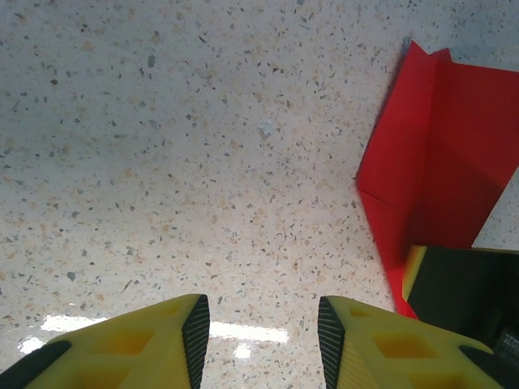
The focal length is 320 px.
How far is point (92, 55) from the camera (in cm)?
13.6
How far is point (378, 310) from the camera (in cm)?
7.7
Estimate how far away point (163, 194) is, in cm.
15.4
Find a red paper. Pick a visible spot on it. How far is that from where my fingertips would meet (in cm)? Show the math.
Where the fingertips would meet: pixel (263, 309), depth: about 9.3 cm
Red paper: pixel (440, 161), depth: about 20.0 cm
Forward = object depth - fingertip depth = 20.0 - 9.3 = 10.7 cm
Right of the fingertips: about 11.4 cm
Down from the fingertips: about -5.5 cm
Straight-line distance = sqrt(forward^2 + right^2 + down^2) = sqrt(10.7^2 + 11.4^2 + (-5.5)^2) = 16.6 cm
